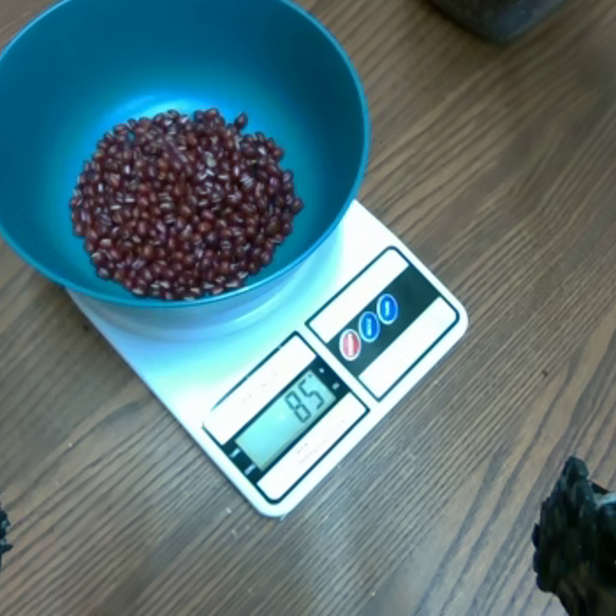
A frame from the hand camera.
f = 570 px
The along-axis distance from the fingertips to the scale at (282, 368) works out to 17.4 centimetres.
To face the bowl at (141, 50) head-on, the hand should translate 7.1 centimetres left and 5.9 centimetres up.
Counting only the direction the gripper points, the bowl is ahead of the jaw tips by 24.4 centimetres.
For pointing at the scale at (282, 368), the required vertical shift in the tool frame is down.
